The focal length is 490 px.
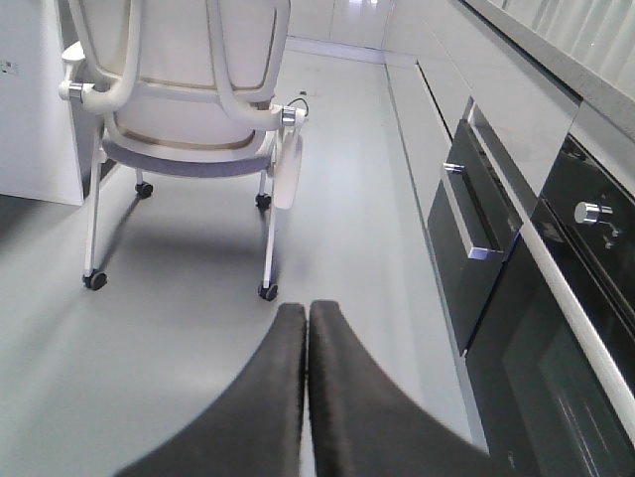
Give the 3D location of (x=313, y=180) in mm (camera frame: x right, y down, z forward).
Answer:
(29, -157, 2081)

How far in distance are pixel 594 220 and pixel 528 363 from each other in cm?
30.3

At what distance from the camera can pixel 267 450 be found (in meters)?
0.061

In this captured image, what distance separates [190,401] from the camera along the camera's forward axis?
1.130m

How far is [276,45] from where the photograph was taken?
1.035m

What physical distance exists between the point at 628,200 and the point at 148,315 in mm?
1126

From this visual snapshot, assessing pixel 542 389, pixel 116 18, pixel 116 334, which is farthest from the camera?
pixel 116 334

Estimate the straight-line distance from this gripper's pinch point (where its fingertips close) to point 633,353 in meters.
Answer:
0.624

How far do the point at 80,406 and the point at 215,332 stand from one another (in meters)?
0.357

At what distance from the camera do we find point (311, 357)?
0.348ft

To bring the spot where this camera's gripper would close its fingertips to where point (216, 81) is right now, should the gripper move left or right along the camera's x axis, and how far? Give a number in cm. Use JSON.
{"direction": "left", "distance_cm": 18.9}

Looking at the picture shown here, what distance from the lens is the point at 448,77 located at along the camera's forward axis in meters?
1.696

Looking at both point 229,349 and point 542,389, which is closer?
point 542,389

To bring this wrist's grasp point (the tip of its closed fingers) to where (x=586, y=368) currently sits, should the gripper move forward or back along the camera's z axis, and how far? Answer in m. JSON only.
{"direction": "forward", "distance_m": 0.568}

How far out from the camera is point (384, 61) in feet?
12.600

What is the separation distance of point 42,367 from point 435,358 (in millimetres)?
983

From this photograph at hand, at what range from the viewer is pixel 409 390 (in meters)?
1.236

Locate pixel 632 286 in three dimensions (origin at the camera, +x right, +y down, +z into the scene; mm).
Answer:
(406, 86, 615)

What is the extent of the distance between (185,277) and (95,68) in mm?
654

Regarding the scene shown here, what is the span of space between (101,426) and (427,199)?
50.75 inches

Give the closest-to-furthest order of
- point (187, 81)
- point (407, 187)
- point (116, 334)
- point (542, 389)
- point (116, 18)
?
point (542, 389)
point (116, 18)
point (187, 81)
point (116, 334)
point (407, 187)

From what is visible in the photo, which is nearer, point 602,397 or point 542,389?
point 602,397

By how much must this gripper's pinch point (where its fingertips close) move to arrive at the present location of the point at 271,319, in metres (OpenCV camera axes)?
(-0.098, 0.257, 1.256)

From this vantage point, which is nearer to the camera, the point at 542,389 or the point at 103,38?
the point at 542,389

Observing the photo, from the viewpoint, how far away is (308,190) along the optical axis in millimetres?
2009

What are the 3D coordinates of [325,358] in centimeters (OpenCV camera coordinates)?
(0.4, 2.6, 9.2)

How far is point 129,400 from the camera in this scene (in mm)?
1111
